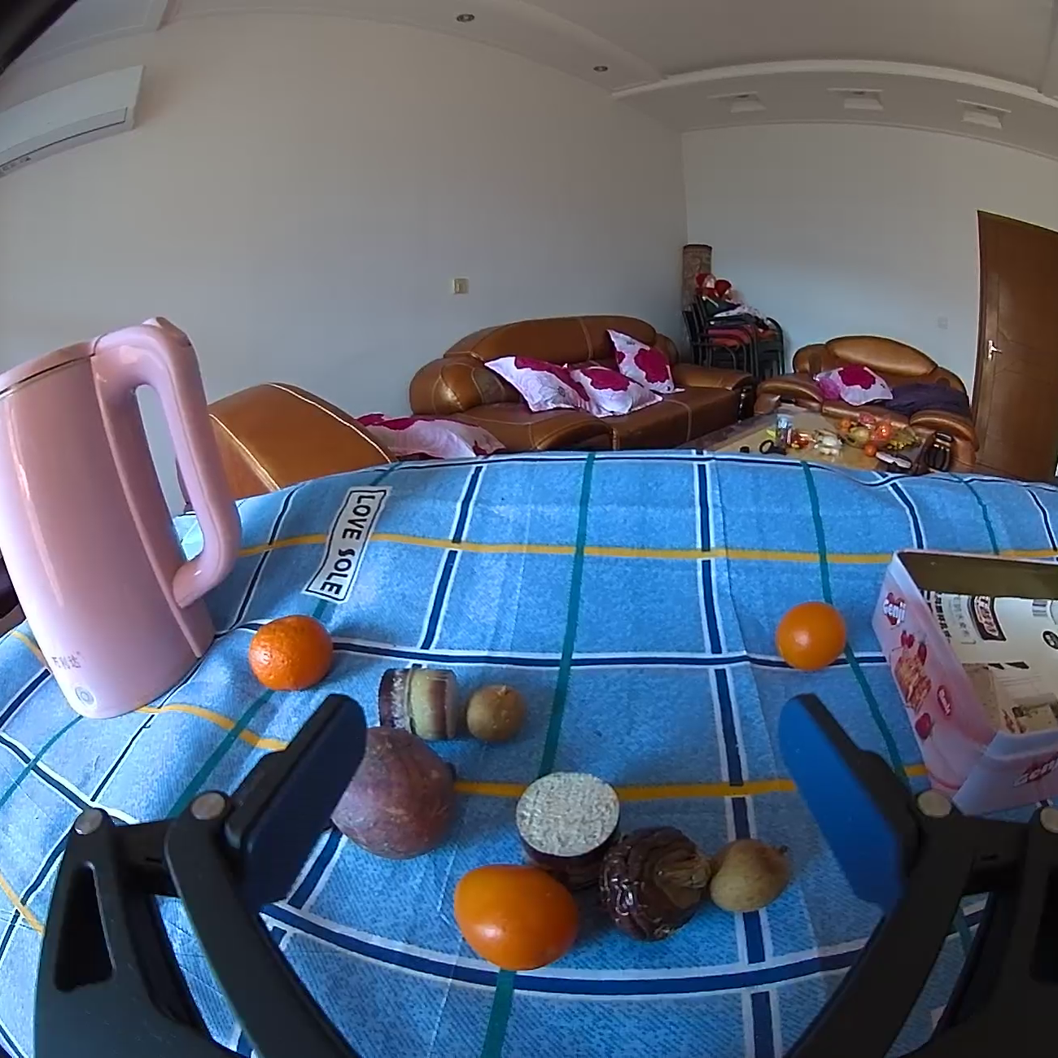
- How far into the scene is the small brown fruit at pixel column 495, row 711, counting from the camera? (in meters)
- The small brown fruit at pixel column 495, row 711 appears at a camera distance of 0.202 meters.
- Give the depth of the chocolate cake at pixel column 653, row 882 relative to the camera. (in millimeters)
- The chocolate cake at pixel column 653, row 882 appears at a camera distance of 120 millimeters.
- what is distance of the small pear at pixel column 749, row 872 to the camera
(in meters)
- Seen from the camera, the small pear at pixel column 749, row 872 lies at a depth of 0.122 meters.
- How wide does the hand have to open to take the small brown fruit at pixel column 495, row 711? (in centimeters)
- The estimated width of the small brown fruit at pixel column 495, row 711 is 2.6 centimeters.
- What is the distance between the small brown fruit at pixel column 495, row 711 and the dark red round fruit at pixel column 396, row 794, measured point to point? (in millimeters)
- The Euclidean distance from the small brown fruit at pixel column 495, row 711 to the dark red round fruit at pixel column 396, row 794 measures 68 millimeters.
